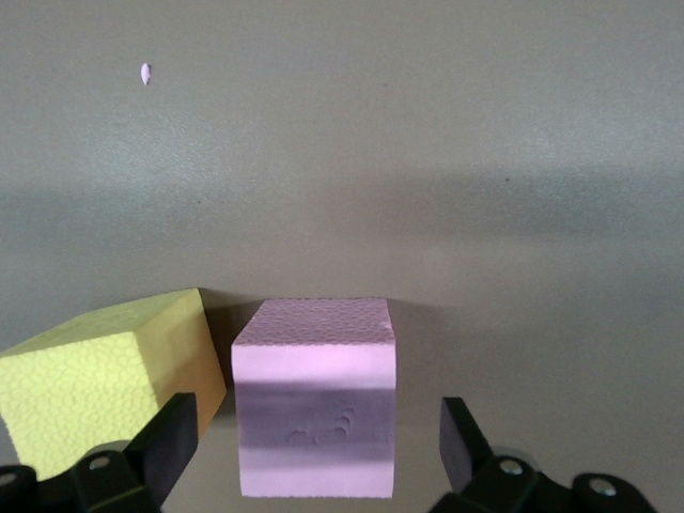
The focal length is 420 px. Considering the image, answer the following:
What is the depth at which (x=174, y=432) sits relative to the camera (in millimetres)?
131

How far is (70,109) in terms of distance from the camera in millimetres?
195

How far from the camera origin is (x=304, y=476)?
15.8 centimetres

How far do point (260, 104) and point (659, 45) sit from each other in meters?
0.18

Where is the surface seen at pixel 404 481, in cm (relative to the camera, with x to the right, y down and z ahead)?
(3.2, 12.0, 22.4)

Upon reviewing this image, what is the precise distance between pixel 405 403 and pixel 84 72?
22.4 cm

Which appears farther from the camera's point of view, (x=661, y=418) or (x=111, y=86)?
(x=661, y=418)

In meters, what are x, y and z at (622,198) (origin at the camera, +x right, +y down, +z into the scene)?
(0.131, -0.030, 0.194)

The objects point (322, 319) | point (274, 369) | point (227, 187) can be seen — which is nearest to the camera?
point (274, 369)

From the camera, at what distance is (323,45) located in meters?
0.19

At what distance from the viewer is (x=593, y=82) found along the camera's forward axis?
185 mm

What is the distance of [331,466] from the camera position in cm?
15.7

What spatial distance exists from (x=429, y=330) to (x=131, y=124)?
0.17 meters

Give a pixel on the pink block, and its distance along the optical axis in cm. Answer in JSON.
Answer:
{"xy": [314, 398], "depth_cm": 15.2}

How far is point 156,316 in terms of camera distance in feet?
0.54

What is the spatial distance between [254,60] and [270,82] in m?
0.01

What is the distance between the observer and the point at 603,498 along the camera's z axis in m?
0.09

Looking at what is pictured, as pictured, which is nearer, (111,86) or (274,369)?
(274,369)
